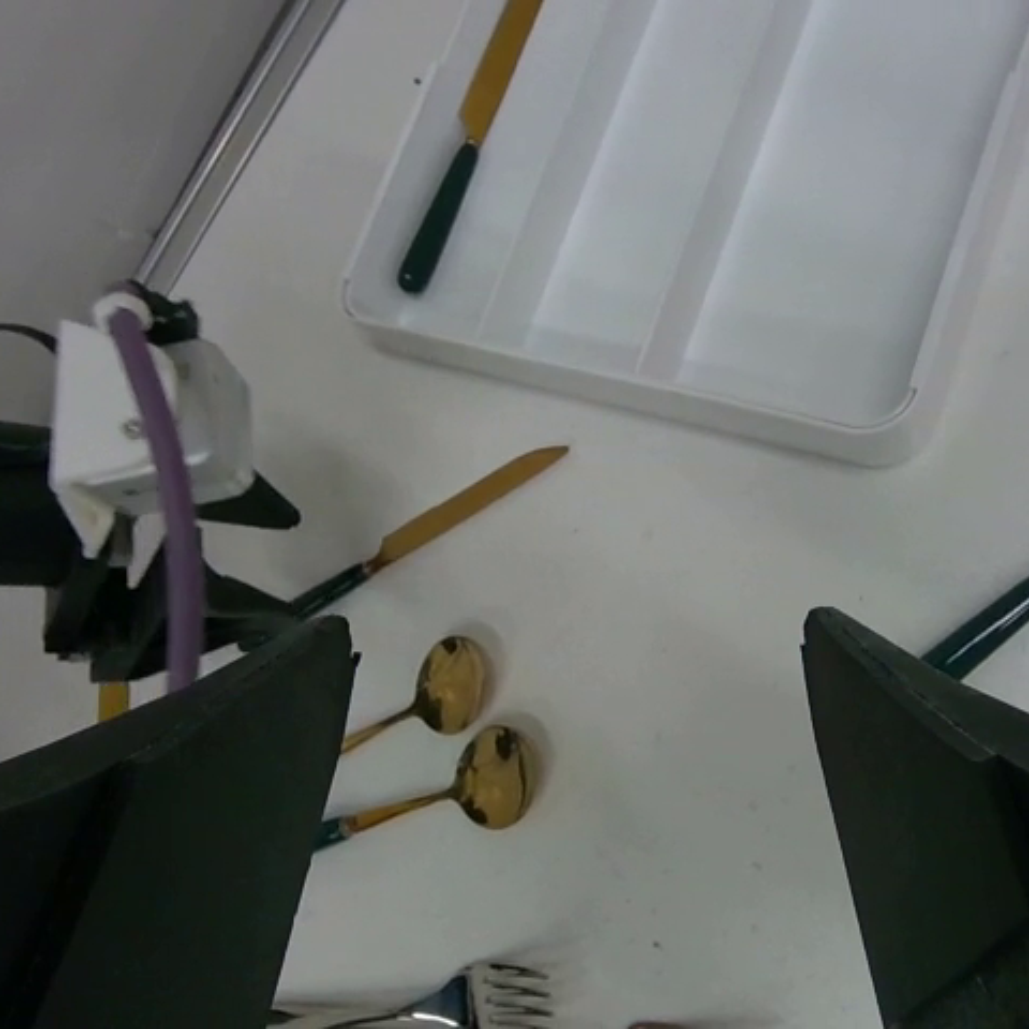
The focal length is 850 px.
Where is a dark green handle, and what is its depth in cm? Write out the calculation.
Position in the image: (427, 245)
Edges: (405, 291), (477, 147)
Apparent span = √((477 - 405)² + (291 - 147)²) = 161 px
Real span ≈ 8.2 cm
Depth = focal length · real span / apparent span = 850 · 8.2 / 161 = 43.3 cm
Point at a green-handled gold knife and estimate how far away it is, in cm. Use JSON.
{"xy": [489, 84], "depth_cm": 42.6}
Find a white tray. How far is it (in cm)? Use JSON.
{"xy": [734, 204], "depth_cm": 35.9}
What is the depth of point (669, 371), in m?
0.35
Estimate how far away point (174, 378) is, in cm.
23.3
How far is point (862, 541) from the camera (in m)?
0.31
